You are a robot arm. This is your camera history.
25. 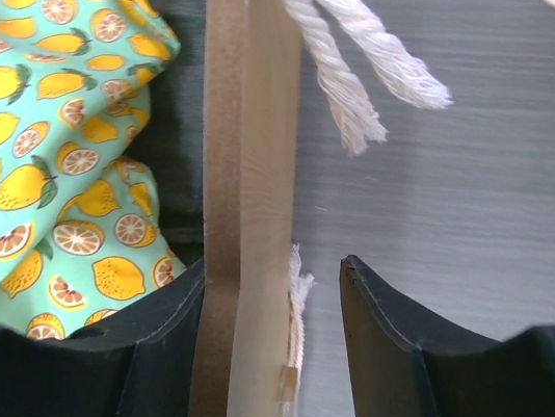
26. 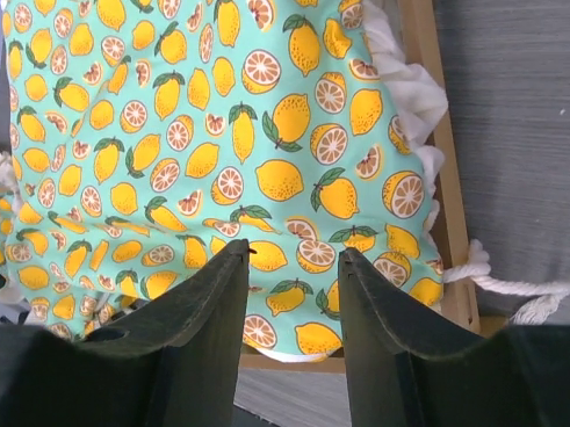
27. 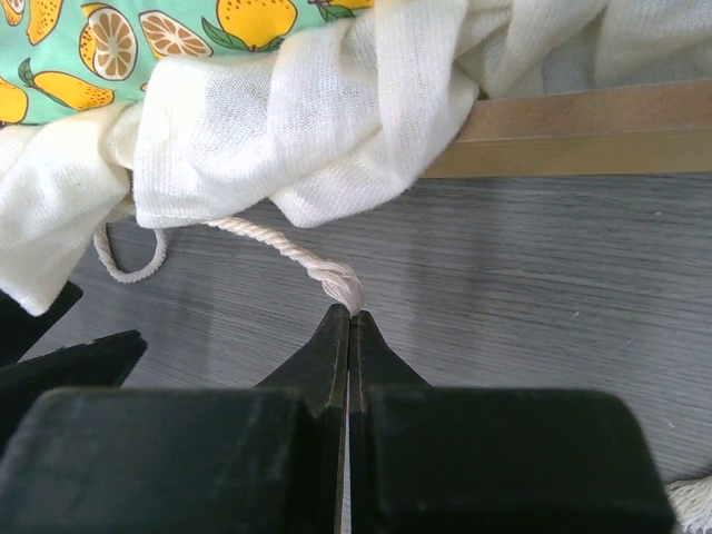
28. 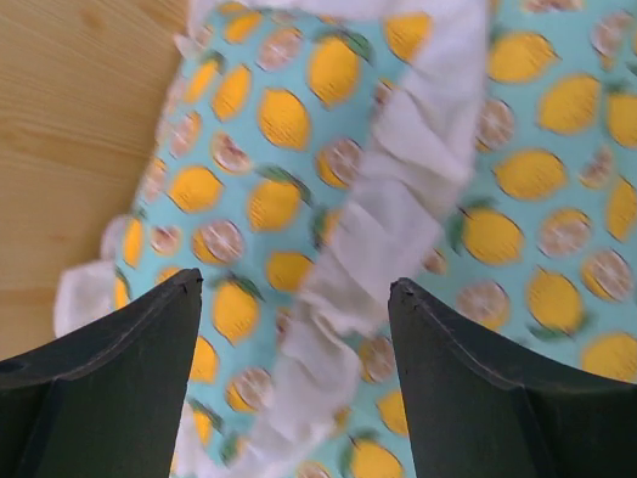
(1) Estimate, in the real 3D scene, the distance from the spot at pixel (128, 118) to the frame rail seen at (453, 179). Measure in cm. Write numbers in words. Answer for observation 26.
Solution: Twenty centimetres.
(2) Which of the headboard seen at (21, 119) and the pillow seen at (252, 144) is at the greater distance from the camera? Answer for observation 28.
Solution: The headboard.
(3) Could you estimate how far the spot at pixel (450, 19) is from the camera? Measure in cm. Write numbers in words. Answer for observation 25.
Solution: Thirty-three centimetres.
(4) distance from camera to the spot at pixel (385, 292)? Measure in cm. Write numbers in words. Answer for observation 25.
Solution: Ten centimetres.
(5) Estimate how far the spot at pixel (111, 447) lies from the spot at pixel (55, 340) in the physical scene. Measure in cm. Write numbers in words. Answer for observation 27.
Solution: Thirty-nine centimetres.
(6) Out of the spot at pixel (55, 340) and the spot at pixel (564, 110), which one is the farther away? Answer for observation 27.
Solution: The spot at pixel (55, 340).
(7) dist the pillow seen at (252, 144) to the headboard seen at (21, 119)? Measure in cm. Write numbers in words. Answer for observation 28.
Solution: Twelve centimetres.
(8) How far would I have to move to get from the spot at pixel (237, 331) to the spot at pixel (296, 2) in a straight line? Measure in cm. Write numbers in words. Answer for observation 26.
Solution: Sixteen centimetres.
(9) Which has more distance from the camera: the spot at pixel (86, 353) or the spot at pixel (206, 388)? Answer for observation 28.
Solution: The spot at pixel (206, 388).
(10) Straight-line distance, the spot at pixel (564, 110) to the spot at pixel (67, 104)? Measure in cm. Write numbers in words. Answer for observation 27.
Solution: Fifteen centimetres.
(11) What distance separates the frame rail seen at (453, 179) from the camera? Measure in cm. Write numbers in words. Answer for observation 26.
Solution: Twenty-five centimetres.
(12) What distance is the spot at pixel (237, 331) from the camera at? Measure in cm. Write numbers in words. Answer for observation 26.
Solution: Twelve centimetres.
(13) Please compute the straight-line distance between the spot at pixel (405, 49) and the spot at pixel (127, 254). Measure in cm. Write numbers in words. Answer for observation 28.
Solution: Fifteen centimetres.
